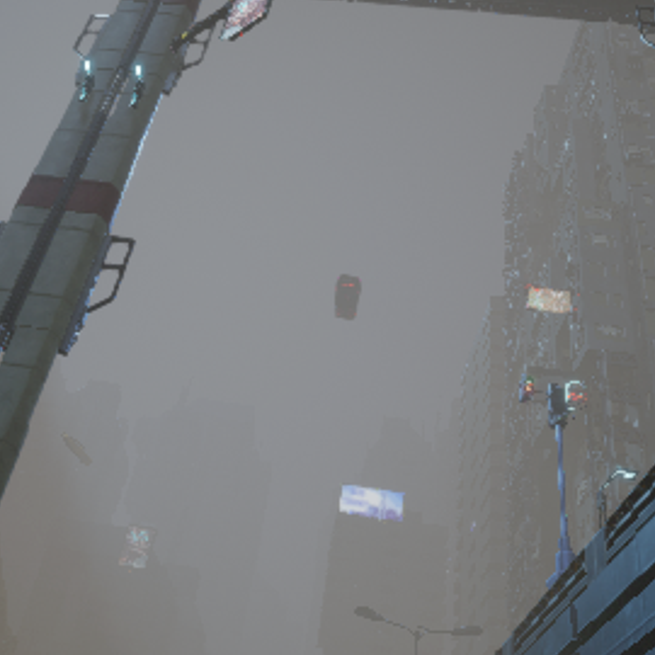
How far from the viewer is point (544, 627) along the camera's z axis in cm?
1747

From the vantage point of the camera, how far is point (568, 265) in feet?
200

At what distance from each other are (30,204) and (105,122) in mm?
3499

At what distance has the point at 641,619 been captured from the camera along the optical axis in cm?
1188

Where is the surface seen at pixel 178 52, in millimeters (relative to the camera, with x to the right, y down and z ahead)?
(-4305, -7416, 22340)

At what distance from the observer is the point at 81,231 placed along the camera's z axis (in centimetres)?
1690

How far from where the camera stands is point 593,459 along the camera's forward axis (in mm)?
51194

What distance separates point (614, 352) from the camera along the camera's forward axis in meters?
54.1

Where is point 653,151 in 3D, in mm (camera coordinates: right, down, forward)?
(24293, -12715, 66041)

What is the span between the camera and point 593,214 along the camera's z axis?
63161 millimetres

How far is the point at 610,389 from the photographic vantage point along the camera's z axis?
5187 centimetres

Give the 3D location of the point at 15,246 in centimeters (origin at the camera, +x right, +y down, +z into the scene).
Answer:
(-682, -169, 1645)

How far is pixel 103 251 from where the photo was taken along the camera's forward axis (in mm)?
16998
